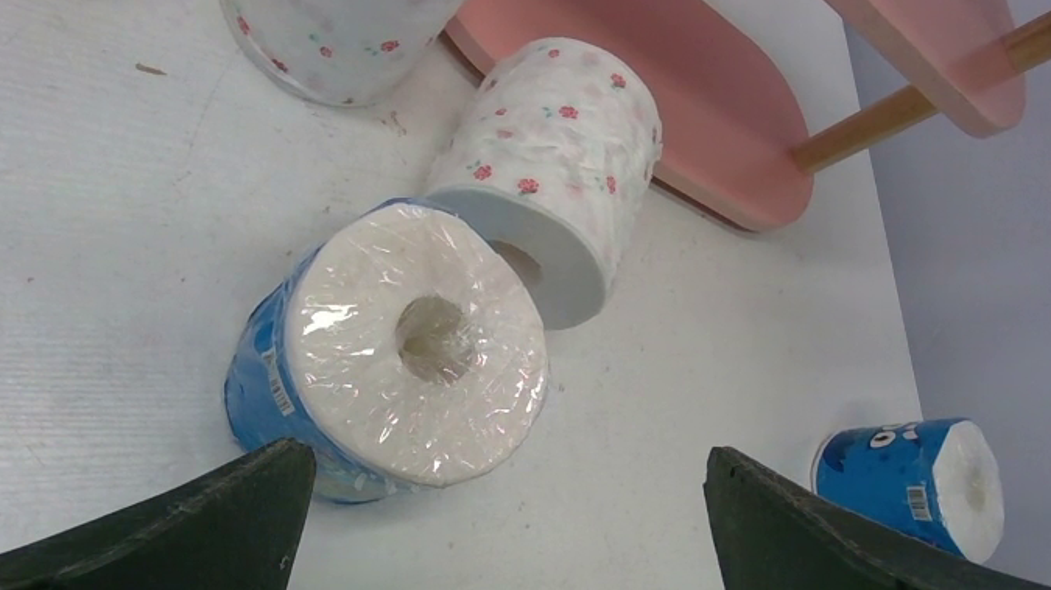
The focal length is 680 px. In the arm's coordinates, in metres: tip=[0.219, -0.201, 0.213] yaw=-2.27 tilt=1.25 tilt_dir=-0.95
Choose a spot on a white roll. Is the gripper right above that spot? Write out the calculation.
White roll: pixel (337, 49)
Spot straight below the gripper: (254, 514)
Offset right in the image ≈ -0.001 m
Offset up in the image ≈ 0.217 m
Image right, in the arm's axes = (cos(yaw), sin(yaw)) = (cos(-2.27), sin(-2.27)) = (-0.644, -0.765)
Image up, in the arm's axes = (-sin(yaw), cos(yaw)) = (0.765, -0.644)
Move = offset right × image right + offset up × image up = -0.001 × (-0.644, -0.765) + 0.217 × (0.765, -0.644) = (0.167, -0.139) m
New position = tip + move = (0.219, -0.201) + (0.167, -0.139) = (0.386, -0.340) m
Distance to move = √(0.167² + (-0.139)²) = 0.217 m
Lined up (within 0.02 m)? 0.217 ≥ 0.02, so no
